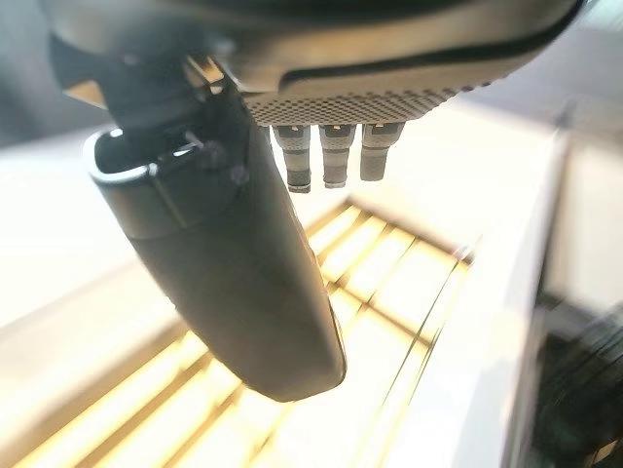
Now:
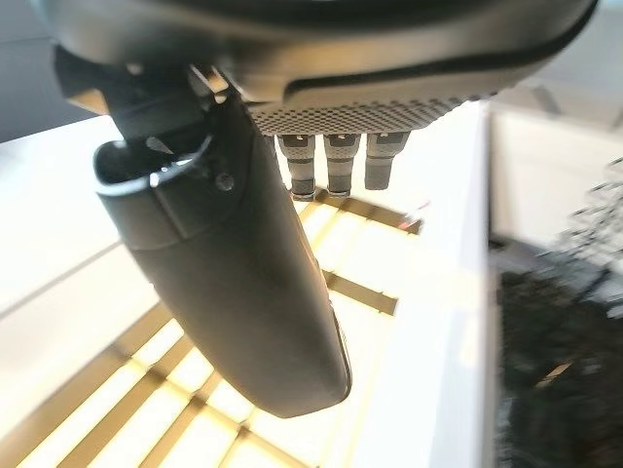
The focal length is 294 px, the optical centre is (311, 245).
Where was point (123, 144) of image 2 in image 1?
on the gripper
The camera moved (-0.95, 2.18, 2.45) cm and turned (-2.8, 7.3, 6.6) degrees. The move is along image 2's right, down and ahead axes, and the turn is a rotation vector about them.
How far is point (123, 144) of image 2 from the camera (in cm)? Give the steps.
In image 1: it moves with the camera, so can't triangulate
Depth by eye: about 5.6 cm
